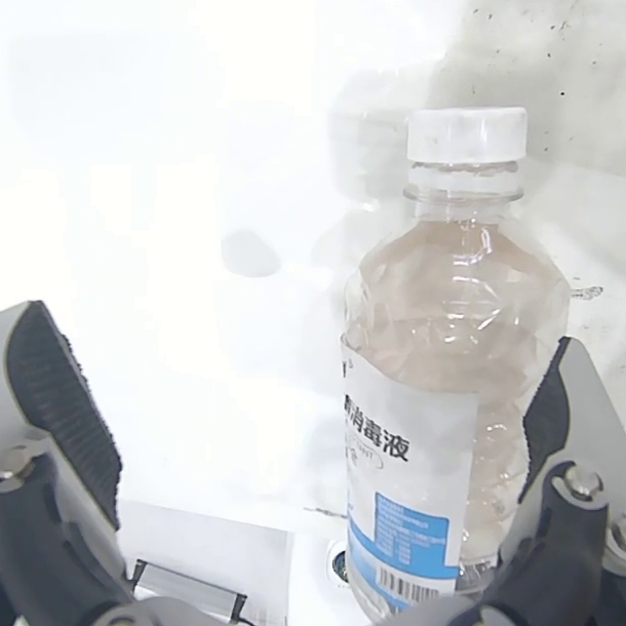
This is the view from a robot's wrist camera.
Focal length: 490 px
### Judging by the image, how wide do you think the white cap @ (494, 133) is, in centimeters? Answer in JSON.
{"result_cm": 1.3}

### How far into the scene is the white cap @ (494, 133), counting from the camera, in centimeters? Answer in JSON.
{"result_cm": 11.2}

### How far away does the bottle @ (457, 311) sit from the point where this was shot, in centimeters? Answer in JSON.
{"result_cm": 12.0}

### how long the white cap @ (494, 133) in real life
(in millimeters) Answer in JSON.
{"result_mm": 28}

